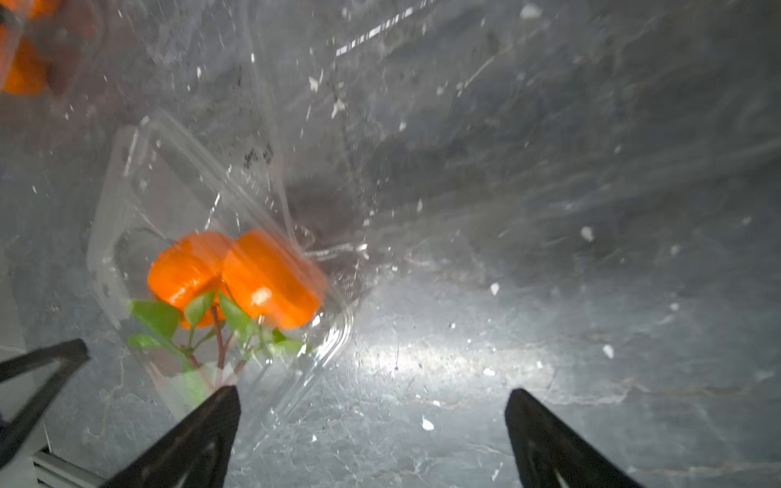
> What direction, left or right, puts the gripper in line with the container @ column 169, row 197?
left
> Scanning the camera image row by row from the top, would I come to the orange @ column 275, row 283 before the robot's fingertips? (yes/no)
yes
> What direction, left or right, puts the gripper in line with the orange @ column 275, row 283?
left
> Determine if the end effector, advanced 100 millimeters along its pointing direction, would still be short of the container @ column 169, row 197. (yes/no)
yes
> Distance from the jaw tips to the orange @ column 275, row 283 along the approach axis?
~78 millimeters
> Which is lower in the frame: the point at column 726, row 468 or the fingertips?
the point at column 726, row 468
